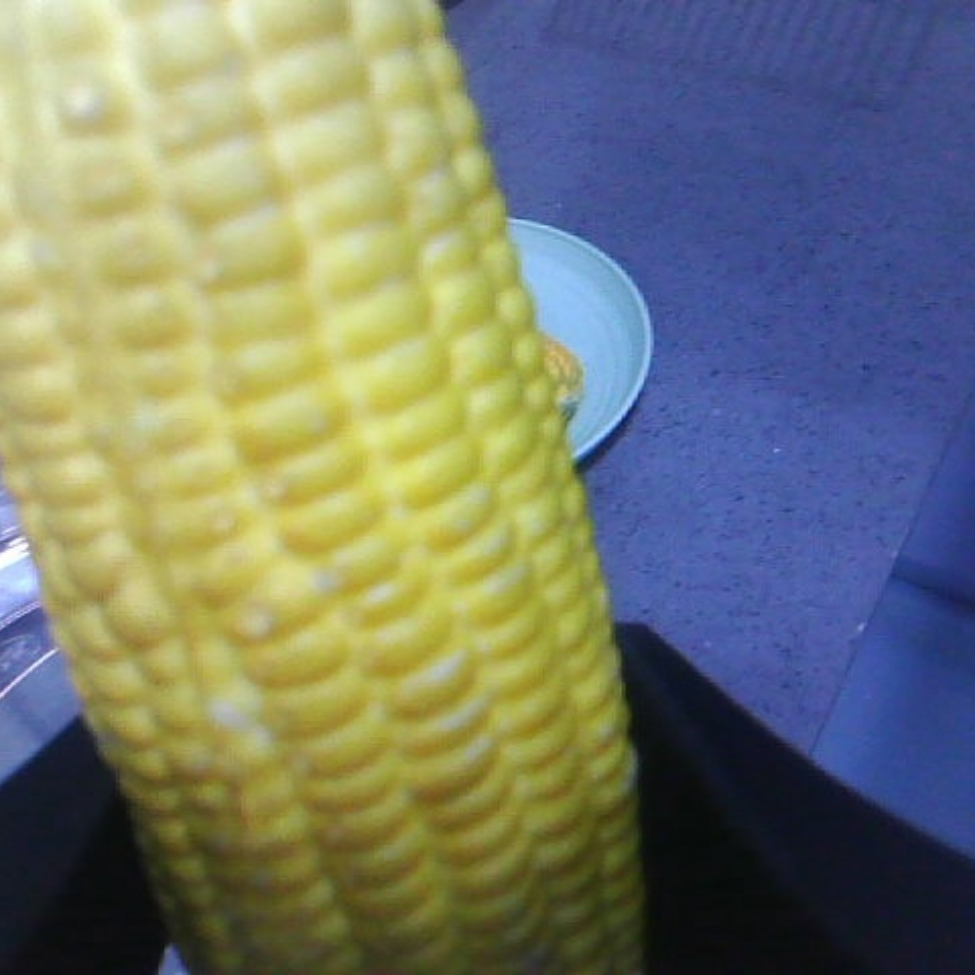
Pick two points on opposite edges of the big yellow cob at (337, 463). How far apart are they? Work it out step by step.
Physical size ≈ 4.7 cm
Edges: (36, 561), (563, 391)
Size in the image = sqrt((563 - 36)^2 + (561 - 391)^2) = 554 px
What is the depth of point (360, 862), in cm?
8.3
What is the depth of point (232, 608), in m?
0.076
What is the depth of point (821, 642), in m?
0.423
